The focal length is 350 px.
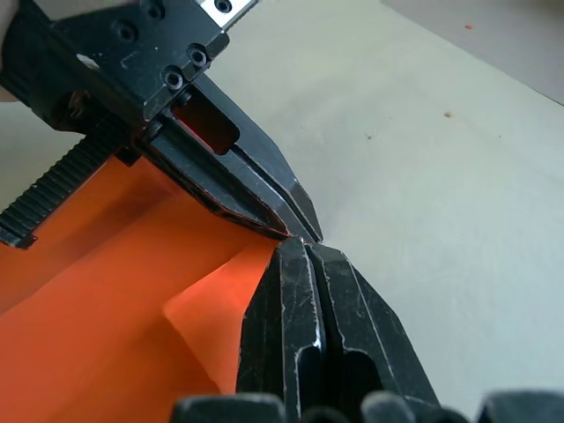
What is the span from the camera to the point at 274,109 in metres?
0.178

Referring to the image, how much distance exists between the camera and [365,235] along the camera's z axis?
0.459ft

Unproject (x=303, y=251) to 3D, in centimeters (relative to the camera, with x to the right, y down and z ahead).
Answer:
(0.5, 1.1, 8.7)

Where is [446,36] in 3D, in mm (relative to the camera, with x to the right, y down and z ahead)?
(106, -111, 220)

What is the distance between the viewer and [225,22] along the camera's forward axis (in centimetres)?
10.4

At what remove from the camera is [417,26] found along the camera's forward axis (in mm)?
223

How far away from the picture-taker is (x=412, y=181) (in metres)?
0.156

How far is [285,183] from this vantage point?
4.72 inches

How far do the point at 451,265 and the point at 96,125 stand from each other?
0.453ft

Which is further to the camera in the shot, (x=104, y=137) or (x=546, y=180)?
(x=546, y=180)

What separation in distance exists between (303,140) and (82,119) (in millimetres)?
94

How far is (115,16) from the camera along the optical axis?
87mm

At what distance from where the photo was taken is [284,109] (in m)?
0.178

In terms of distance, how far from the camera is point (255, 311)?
0.070 metres

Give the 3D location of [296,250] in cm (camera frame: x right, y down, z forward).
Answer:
(0.4, 1.0, 8.7)

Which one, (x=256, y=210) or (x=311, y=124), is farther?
(x=311, y=124)

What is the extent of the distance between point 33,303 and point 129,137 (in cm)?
7.3

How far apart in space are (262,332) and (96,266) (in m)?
0.096

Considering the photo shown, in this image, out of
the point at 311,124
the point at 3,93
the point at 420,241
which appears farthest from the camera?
the point at 311,124

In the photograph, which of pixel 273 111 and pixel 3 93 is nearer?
pixel 3 93

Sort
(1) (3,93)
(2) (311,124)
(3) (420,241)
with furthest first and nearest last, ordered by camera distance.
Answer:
(2) (311,124) → (3) (420,241) → (1) (3,93)

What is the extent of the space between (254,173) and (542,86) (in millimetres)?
190

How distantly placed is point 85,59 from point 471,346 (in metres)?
0.146
